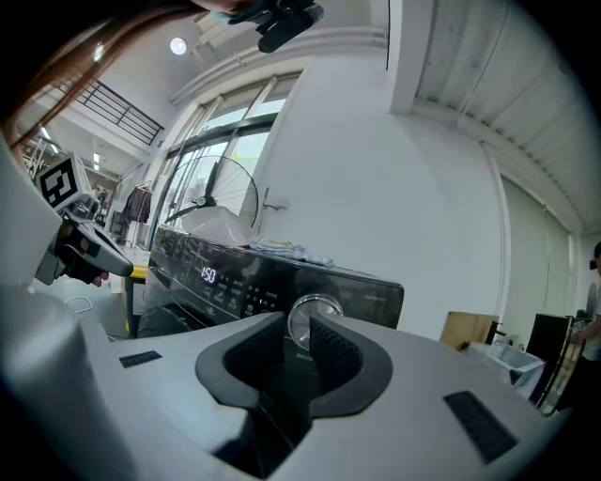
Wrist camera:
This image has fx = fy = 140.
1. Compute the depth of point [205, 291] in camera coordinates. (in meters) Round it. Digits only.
0.20
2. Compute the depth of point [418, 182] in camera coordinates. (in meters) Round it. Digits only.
0.81
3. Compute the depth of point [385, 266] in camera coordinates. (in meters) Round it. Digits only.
0.81
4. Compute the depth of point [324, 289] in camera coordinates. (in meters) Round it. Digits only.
0.17
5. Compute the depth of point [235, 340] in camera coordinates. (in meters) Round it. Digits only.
0.06
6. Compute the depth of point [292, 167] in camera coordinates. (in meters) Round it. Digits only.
1.08
